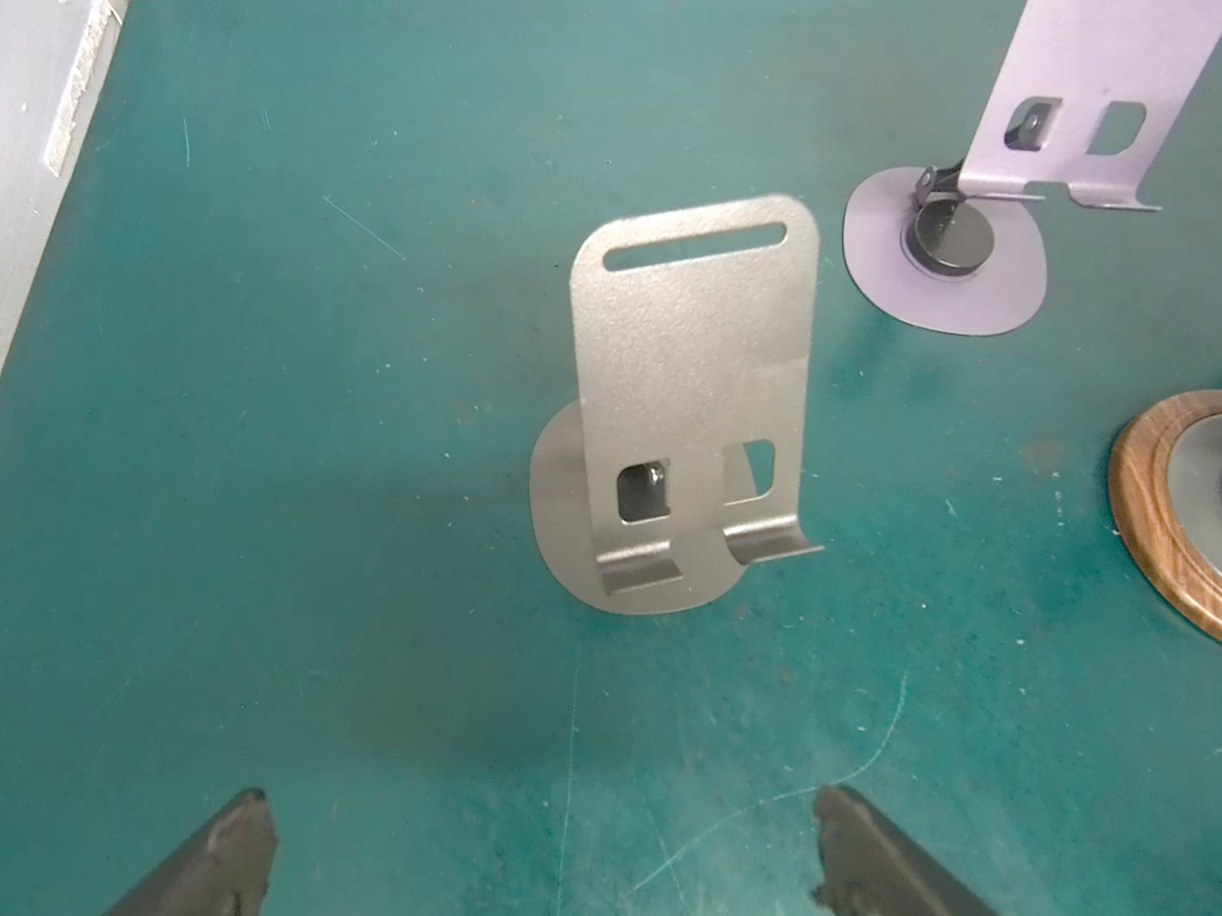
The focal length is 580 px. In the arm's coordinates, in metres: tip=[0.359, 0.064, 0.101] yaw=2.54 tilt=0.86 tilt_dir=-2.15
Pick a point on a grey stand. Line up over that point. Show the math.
Grey stand: pixel (693, 376)
Spot straight below the gripper: (545, 799)
Gap right in the picture ≈ 0.038 m
Gap up in the picture ≈ 0.091 m
Picture right, in the arm's axes = (cos(yaw), sin(yaw)) = (cos(2.54), sin(2.54)) = (-0.824, 0.566)
Picture up, in the arm's axes = (-sin(yaw), cos(yaw)) = (-0.566, -0.824)
Move = gap right × picture right + gap up × picture up = 0.038 × (-0.824, 0.566) + 0.091 × (-0.566, -0.824) = (-0.083, -0.053) m
Goal = tip + move = (0.359, 0.064) + (-0.083, -0.053) = (0.276, 0.011) m
Distance to move = √((-0.083)² + (-0.053)²) = 0.098 m
Already lined up (within 0.02 m)? 0.098 ≥ 0.02, so no
